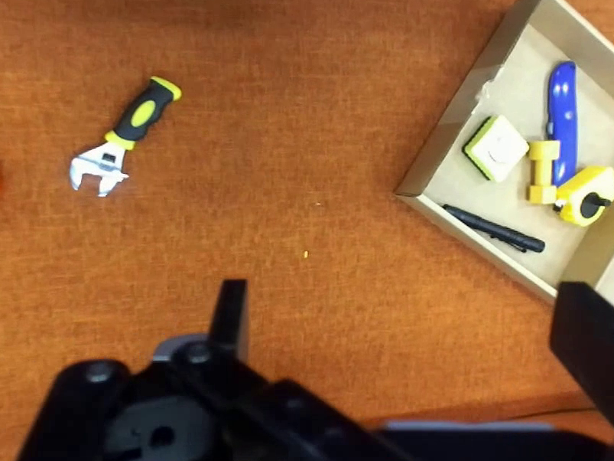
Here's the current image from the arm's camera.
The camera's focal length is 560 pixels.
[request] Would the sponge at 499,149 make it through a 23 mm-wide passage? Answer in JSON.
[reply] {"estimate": false}
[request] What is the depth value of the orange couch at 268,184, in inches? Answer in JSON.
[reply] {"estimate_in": 22.2}
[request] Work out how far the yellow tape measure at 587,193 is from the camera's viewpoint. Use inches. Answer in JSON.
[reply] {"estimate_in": 24.4}
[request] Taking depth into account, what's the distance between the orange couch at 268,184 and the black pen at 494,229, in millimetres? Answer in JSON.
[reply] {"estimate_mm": 253}
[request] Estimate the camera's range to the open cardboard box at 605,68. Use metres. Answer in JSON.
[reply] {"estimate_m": 0.608}
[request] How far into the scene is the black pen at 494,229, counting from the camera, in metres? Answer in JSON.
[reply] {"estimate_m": 0.613}
